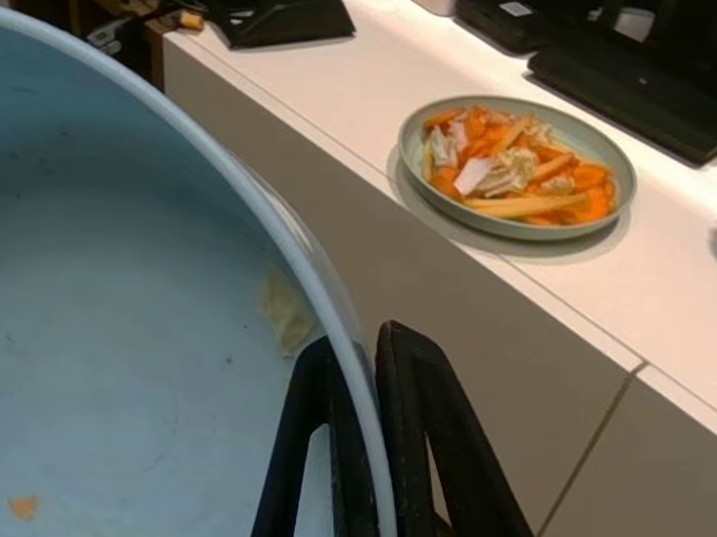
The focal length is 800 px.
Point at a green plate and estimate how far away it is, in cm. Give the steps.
Pixel: (581, 136)
Endpoints: (399, 140), (632, 198)
Apparent span = √((632 - 399)² + (198 - 140)²) = 240 px
Real span ≈ 20.1 cm
Distance = focal length · real span / apparent span = 800 · 20.1 / 240 = 67.0 cm
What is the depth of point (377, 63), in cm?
81.2
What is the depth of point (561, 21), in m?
0.870
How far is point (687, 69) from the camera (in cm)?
80.2
